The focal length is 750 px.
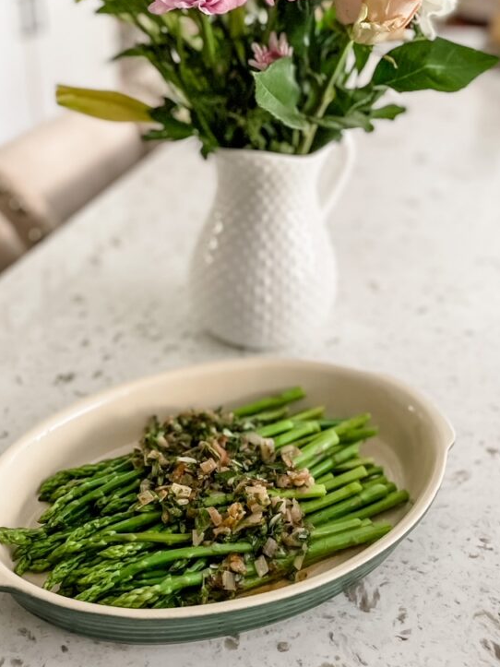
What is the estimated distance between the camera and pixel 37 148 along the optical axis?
4.57 ft

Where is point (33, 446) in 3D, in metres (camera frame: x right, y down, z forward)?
(-0.19, 0.10, 0.66)

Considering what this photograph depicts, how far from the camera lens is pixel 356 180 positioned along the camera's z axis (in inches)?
57.9

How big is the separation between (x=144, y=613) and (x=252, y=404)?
288mm

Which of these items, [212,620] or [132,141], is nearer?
[212,620]

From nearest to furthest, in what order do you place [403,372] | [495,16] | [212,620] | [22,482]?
[212,620], [22,482], [403,372], [495,16]

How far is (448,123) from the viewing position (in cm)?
184

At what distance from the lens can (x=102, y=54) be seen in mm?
3394

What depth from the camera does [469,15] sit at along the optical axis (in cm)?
348

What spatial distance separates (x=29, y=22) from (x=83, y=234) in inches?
76.1

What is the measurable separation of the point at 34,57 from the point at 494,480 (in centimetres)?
266

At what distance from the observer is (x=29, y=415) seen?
80cm

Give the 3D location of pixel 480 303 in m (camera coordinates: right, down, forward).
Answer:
(0.31, -0.04, 1.03)

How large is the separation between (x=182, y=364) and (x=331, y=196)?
0.87 ft

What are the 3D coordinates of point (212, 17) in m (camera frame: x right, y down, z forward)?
(-0.04, -0.31, 0.73)

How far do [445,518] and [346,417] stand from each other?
0.44ft

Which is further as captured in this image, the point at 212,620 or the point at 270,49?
the point at 270,49

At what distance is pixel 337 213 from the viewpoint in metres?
1.32

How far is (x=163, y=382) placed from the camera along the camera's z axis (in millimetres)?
753

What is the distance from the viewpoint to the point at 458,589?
61 centimetres

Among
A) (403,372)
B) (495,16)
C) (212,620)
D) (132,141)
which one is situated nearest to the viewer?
(212,620)

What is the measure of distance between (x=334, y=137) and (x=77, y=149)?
844 millimetres

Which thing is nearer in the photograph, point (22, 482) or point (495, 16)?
point (22, 482)
